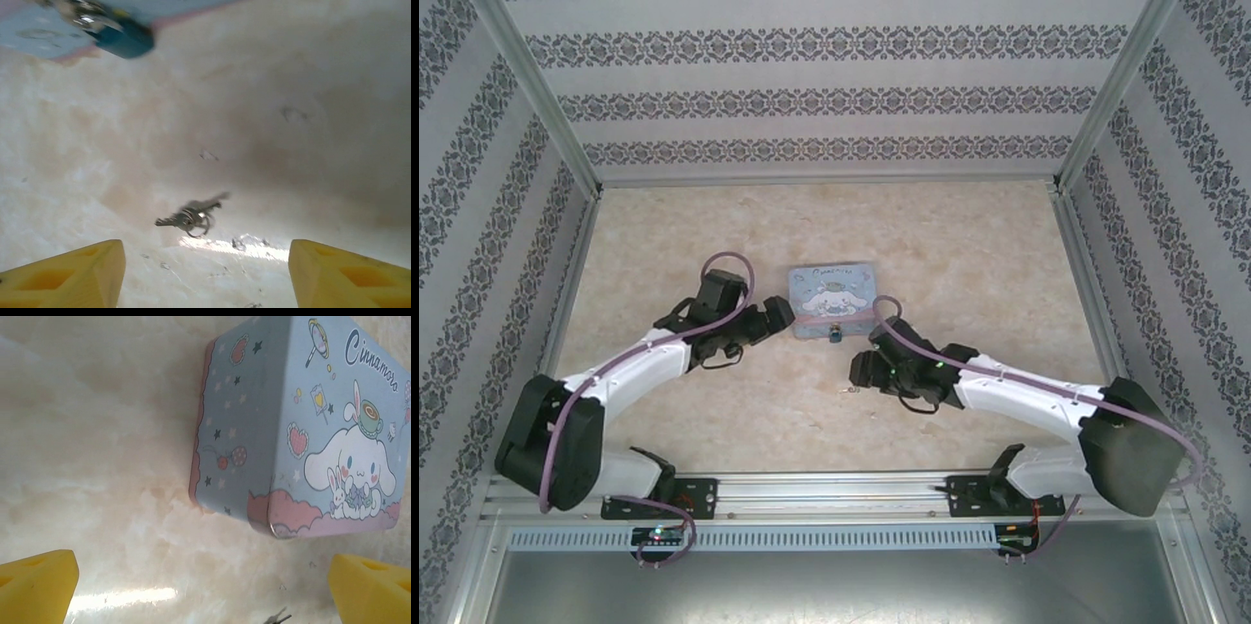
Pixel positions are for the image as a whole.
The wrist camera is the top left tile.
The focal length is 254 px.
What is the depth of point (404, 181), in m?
0.11
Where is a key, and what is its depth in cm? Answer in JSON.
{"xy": [191, 217], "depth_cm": 15.4}
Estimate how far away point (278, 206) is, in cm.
13.3
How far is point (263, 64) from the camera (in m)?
0.13
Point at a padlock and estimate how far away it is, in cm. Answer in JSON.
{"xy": [125, 38], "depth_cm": 13.8}
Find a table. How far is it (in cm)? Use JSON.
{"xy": [308, 96], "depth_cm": 12.3}
